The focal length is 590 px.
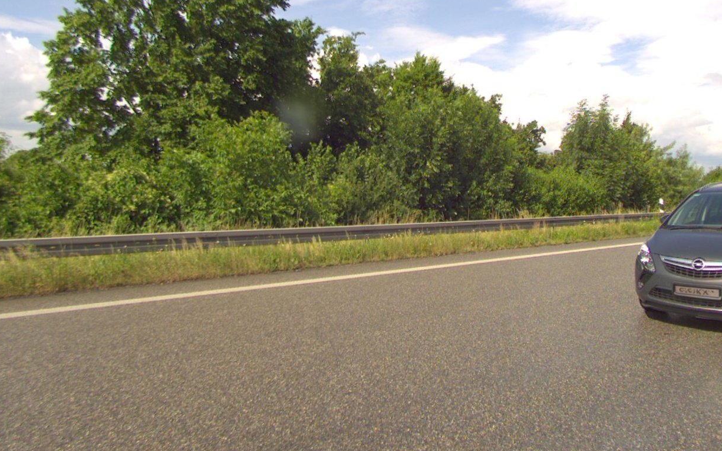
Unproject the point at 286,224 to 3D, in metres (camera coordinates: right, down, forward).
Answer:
(-1.81, -0.03, 14.20)

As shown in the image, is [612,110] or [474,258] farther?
[612,110]

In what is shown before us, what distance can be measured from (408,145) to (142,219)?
347 inches

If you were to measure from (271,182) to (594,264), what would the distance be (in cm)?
763

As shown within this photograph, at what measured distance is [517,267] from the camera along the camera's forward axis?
11.7 meters

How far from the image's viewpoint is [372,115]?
78.5 feet

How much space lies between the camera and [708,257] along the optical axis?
6264 millimetres

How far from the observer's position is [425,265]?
11790mm

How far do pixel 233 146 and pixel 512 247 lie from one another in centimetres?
774

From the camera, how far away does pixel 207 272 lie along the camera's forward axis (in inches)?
404

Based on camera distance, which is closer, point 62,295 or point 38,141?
point 62,295

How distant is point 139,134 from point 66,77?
277 cm

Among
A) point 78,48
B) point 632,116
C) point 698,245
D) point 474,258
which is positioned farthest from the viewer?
point 632,116

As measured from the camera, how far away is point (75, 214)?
12.8m

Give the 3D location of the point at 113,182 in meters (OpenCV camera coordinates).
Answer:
(-5.68, -0.96, 13.41)

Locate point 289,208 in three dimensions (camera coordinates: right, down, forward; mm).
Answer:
(-1718, -413, 14156)

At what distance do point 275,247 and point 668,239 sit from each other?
7209mm

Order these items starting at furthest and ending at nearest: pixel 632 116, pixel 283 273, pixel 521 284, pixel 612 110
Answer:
1. pixel 632 116
2. pixel 612 110
3. pixel 283 273
4. pixel 521 284

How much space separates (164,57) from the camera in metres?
19.0

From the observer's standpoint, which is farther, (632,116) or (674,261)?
(632,116)

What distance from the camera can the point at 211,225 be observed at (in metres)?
12.2

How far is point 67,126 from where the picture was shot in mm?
20475

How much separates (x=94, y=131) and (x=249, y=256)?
1182 cm
